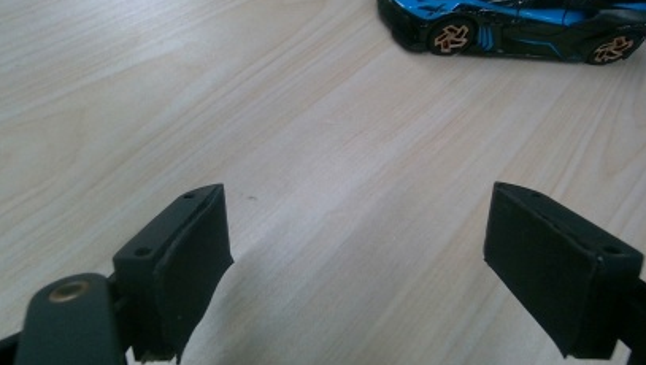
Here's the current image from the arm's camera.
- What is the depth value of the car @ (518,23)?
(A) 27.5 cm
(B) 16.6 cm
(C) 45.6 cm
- (B)
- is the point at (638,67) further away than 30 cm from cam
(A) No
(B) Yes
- (A)
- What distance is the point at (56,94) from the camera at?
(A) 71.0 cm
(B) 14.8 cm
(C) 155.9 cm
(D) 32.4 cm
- (B)
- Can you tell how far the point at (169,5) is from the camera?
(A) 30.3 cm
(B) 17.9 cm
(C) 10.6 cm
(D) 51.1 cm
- (B)
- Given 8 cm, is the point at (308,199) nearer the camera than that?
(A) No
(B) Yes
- (A)
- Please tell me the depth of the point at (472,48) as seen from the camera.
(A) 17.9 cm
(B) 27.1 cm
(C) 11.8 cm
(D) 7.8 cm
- (A)
